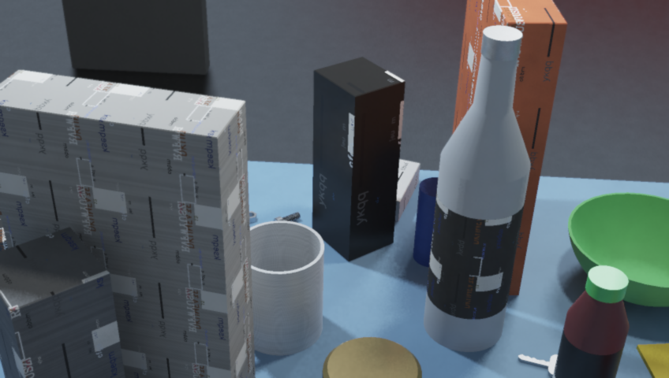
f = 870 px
Question: What's the distance from my viewpoint to the box at (356, 155)? Tell me briefly.
Answer: Roughly 85.0 centimetres from the viewpoint.

Question: Could you check if the mug at (287, 292) is closer to the camera than 31 centimetres? Reply YES or NO.
Answer: NO

Question: At what distance from the camera does the bottle at (479, 207) appear? Tell me briefly.
Answer: Looks like 72.1 centimetres.

Question: Distance from the bottle at (479, 207) to the spot at (170, 186)? Tell me briefly.
Answer: Straight line: 26.2 centimetres.

